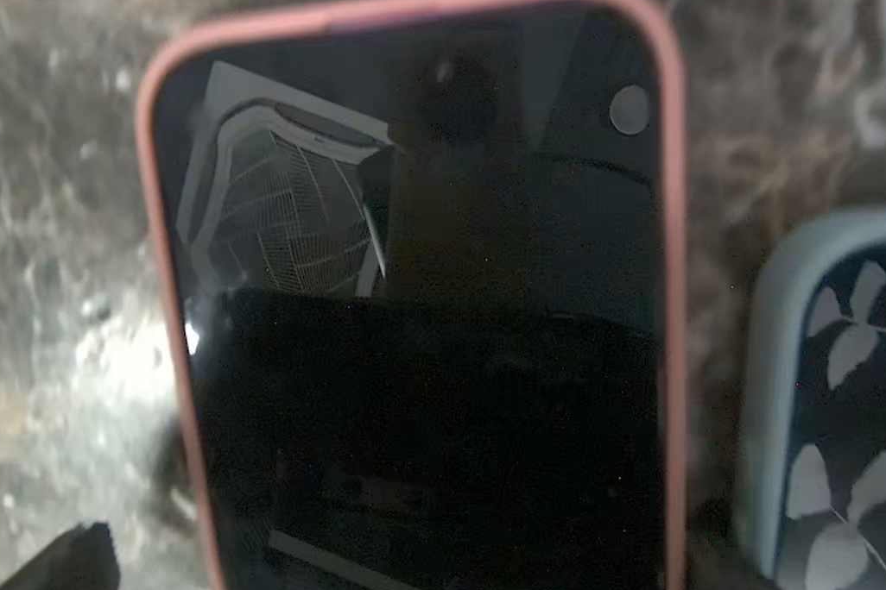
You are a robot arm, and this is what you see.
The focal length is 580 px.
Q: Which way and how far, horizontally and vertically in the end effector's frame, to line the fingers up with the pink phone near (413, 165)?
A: Right 4 millimeters, up 57 millimeters.
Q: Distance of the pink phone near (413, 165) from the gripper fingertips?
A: Approximately 59 millimeters.
